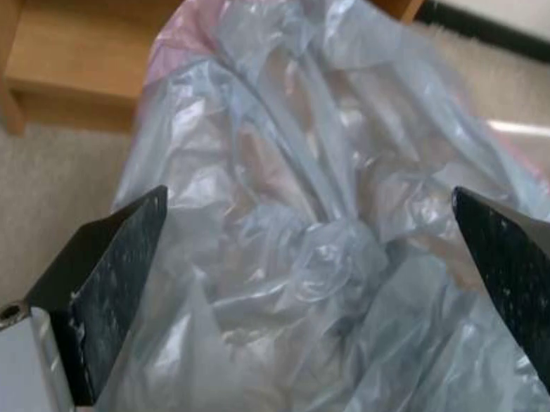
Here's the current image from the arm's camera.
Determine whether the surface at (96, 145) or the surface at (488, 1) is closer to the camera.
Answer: the surface at (96, 145)
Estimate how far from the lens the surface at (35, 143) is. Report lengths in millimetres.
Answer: 378 millimeters
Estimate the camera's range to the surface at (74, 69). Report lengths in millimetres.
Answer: 352 millimeters
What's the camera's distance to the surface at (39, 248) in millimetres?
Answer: 344 millimeters
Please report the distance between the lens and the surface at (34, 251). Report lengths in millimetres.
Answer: 341 millimeters
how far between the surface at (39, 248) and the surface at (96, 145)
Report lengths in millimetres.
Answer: 105 millimeters
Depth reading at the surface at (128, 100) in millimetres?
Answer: 364 millimeters
